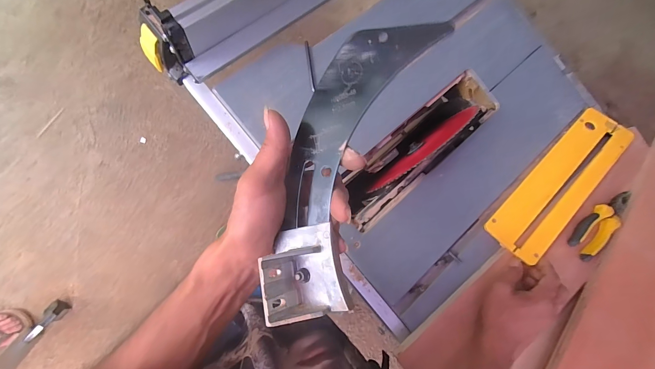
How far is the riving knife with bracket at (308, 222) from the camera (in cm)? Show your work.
Opposite edges: (396, 26), (283, 325)
True span parallel to the image plane: about 24.1 cm
Span in pixels = sqrt((396 - 283)^2 + (325 - 26)^2) = 320 px
Focal length: about 310 px
Distance = focal length * true span / span in pixels = 310 * 24.1 / 320 = 23.3 cm
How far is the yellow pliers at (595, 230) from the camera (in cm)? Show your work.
Opposite edges: (630, 196), (579, 252)
True span parallel to the image plane: about 13.5 cm
Span in pixels = sqrt((630 - 579)^2 + (252 - 196)^2) = 76 px
Distance = focal length * true span / span in pixels = 310 * 13.5 / 76 = 55.1 cm
